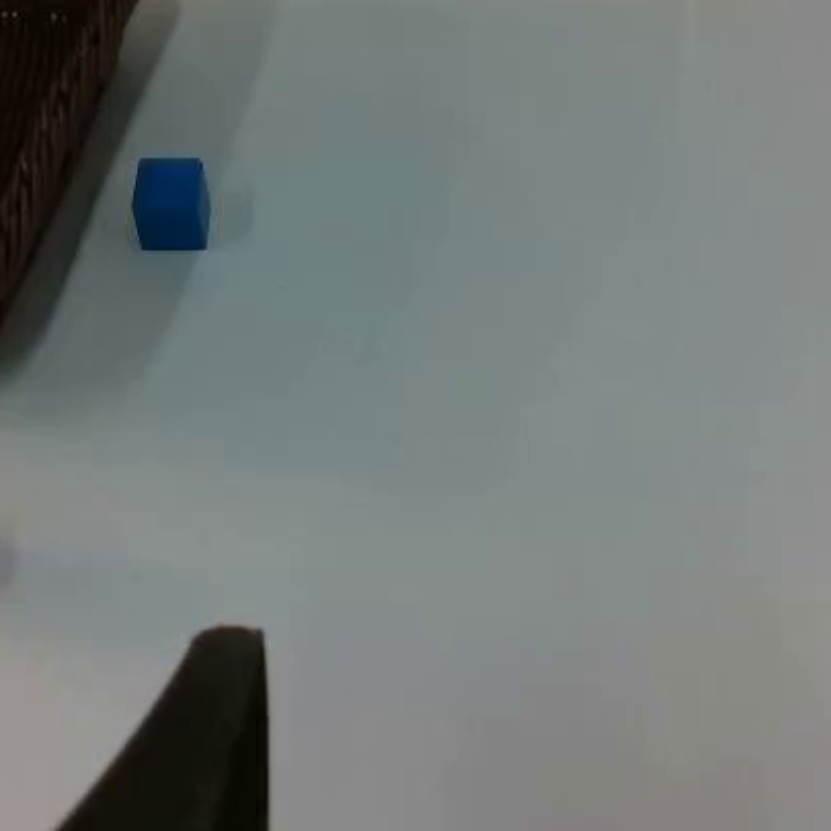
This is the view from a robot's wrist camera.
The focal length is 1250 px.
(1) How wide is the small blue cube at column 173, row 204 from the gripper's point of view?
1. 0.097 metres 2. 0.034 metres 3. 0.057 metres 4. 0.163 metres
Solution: 2.
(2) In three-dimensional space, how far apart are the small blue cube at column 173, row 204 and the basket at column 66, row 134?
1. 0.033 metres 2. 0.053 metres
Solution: 2.
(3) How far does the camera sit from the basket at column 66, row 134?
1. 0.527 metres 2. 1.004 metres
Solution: 1.
